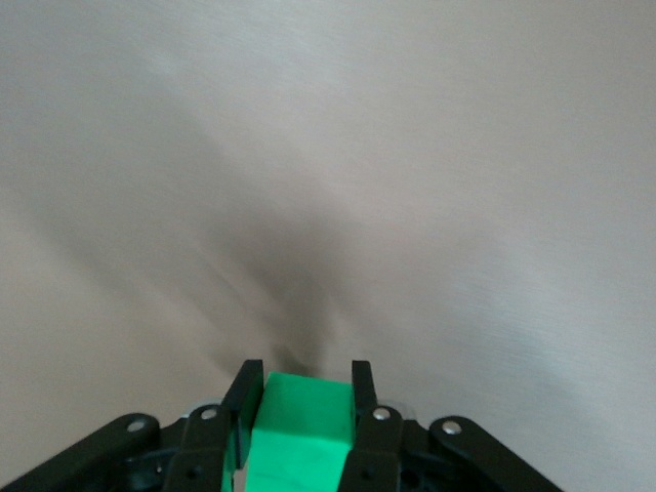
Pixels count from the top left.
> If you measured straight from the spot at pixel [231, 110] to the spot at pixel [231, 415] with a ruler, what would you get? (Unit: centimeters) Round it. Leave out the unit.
11
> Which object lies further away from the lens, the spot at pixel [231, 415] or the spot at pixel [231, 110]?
spot at pixel [231, 110]
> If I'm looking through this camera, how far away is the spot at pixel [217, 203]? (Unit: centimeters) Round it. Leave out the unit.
17
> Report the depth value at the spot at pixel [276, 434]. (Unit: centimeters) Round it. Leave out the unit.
12
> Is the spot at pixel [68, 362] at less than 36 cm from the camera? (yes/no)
yes
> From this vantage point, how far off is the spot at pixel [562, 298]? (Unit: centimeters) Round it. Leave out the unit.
17
